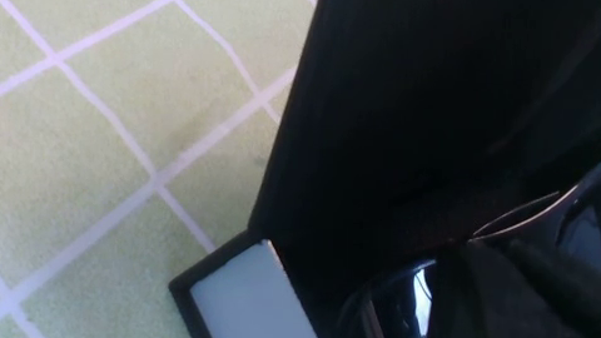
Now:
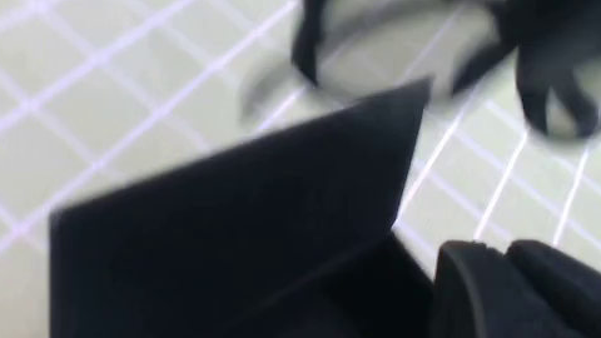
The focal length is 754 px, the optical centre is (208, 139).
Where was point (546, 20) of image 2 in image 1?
moved
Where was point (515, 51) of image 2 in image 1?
moved
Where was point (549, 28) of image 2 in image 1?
moved
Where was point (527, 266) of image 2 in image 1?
on the gripper
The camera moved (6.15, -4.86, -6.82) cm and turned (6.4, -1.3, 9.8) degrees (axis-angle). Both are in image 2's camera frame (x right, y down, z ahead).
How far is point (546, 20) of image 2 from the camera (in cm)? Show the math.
In image 1: it moved, so can't triangulate
Depth by eye ~ 16.7 cm
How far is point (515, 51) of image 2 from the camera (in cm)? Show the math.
In image 1: it moved, so can't triangulate
Depth by eye ~ 17.6 cm
